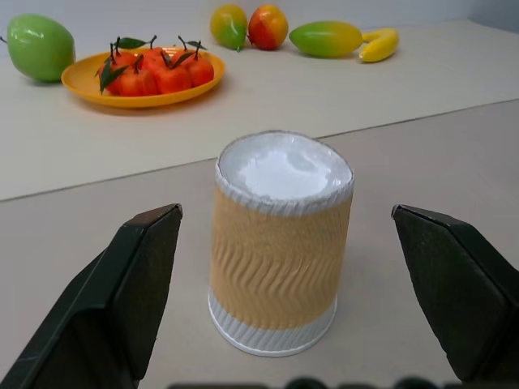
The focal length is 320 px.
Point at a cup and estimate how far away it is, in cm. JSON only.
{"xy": [284, 194], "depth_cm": 10.9}
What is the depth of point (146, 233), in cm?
7.4
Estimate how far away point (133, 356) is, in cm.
6.6
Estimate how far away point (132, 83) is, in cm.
33.9
